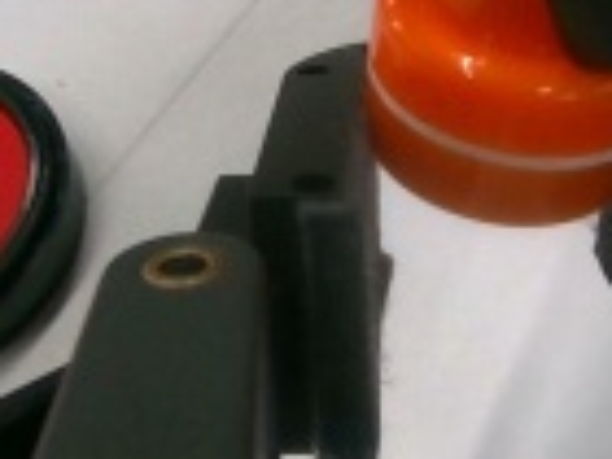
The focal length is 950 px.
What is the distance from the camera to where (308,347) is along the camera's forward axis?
0.080 meters

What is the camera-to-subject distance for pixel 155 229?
18.5 cm

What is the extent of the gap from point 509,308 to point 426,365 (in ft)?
0.060

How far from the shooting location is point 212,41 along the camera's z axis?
0.686ft

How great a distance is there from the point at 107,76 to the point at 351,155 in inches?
5.31

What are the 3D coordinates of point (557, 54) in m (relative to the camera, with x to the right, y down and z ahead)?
(0.020, -0.014, 0.074)

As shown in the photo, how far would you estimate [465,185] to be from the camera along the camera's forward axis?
0.081 m

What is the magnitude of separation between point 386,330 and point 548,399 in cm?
3.0

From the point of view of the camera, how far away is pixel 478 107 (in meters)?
0.077

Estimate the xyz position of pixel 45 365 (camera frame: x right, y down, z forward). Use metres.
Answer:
(-0.044, 0.024, 0.172)

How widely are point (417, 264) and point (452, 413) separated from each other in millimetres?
29

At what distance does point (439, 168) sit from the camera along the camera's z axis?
79 mm

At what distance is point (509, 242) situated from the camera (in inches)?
6.80

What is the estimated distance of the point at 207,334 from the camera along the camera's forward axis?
6.7cm

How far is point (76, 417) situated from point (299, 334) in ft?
0.078

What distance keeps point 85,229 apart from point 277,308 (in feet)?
0.377

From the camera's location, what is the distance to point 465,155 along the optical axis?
0.081 m

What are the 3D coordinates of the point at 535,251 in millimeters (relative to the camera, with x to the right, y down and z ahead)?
(42, 4, 171)
